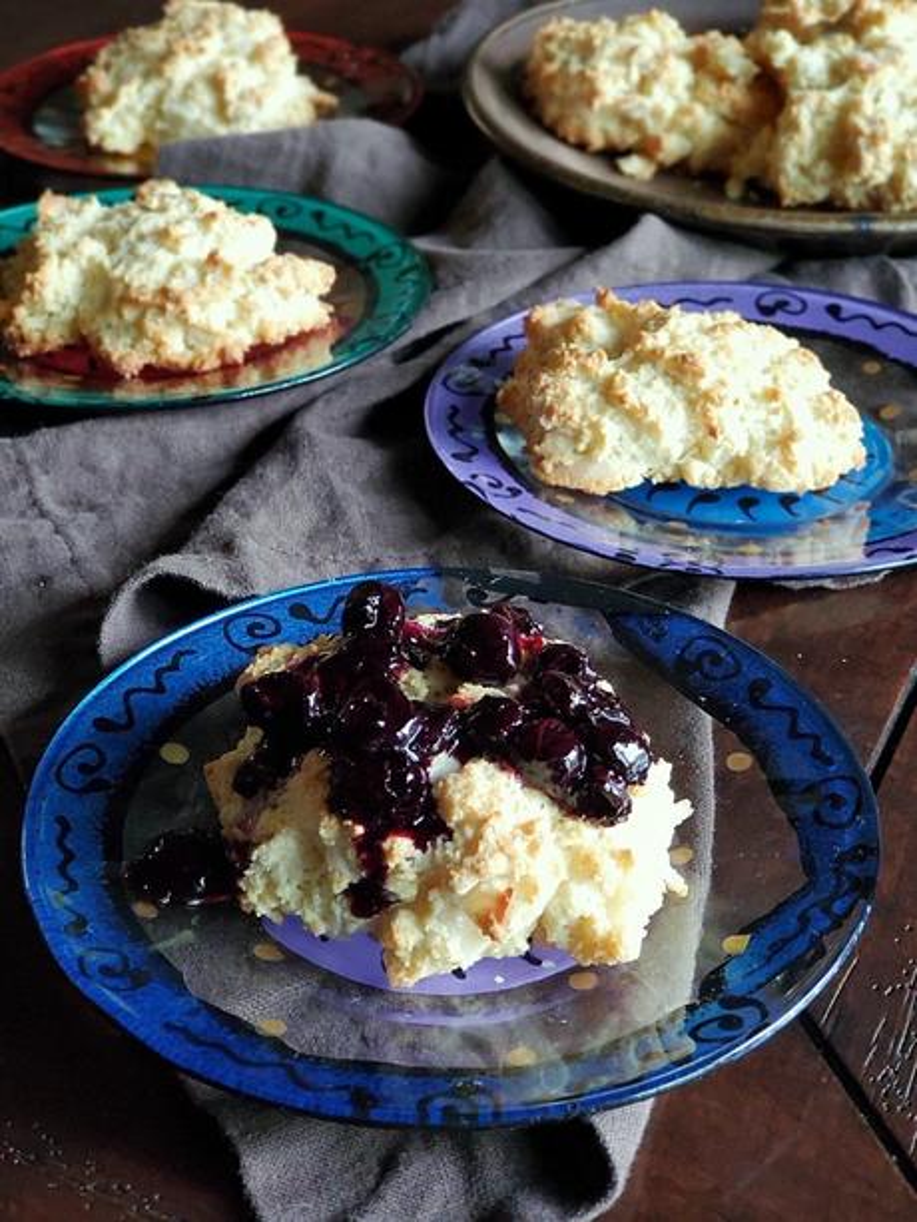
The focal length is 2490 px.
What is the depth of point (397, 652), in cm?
56.2
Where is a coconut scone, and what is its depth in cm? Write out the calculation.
Location: (445, 794)
Opposite edges: (242, 742), (668, 846)
Apparent size = sqrt((668 - 242)**2 + (846 - 742)**2) = 439 px
Real size ~ 9.5 cm
Distance = focal length * real size / apparent size = 2490 * 9.5 / 439 = 53.9 cm
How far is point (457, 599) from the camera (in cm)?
63.3
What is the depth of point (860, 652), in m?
0.668
